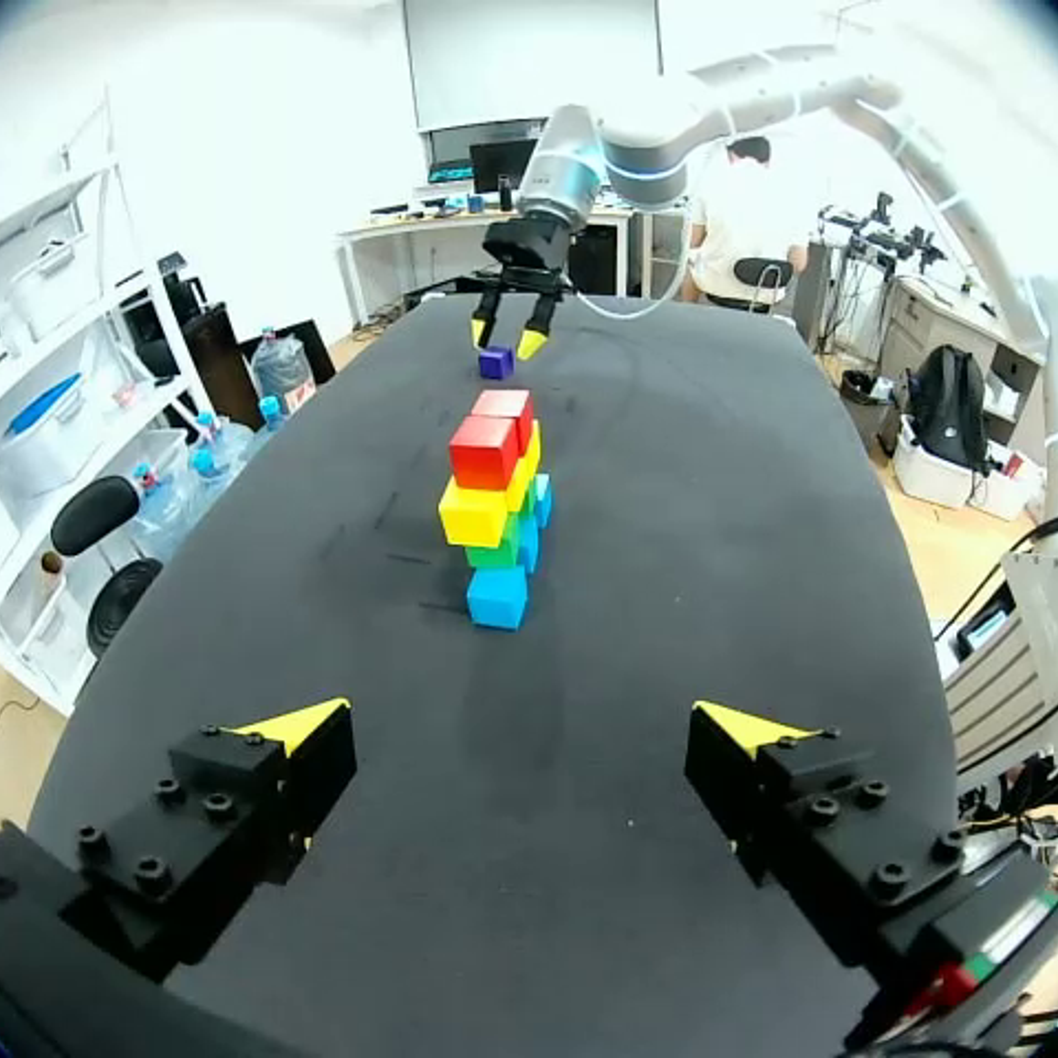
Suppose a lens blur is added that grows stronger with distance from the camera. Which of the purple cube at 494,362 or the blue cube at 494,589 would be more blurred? the purple cube
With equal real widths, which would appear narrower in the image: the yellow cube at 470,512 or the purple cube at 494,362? the purple cube
